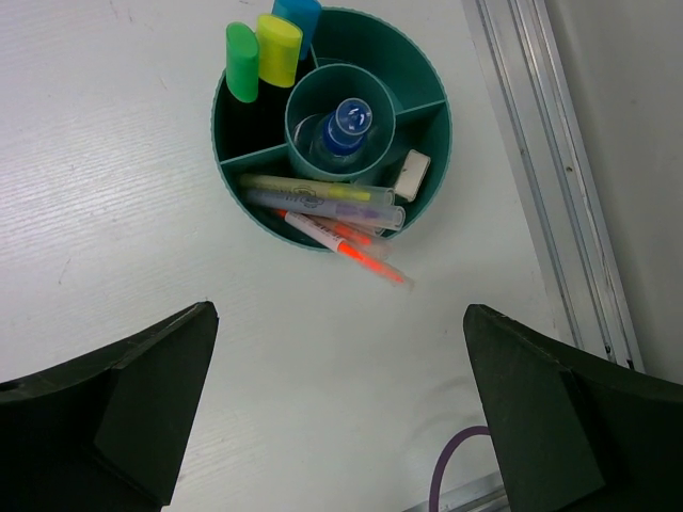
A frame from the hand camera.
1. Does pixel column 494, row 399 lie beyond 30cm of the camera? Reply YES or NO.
NO
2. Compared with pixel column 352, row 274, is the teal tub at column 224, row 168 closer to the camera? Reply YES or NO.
YES
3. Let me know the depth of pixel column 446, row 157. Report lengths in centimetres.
26.6cm
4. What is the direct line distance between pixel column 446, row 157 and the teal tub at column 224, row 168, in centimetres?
13.7cm
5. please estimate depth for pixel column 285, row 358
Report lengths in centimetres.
35.1cm
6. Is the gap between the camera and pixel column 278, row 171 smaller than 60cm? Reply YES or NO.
YES
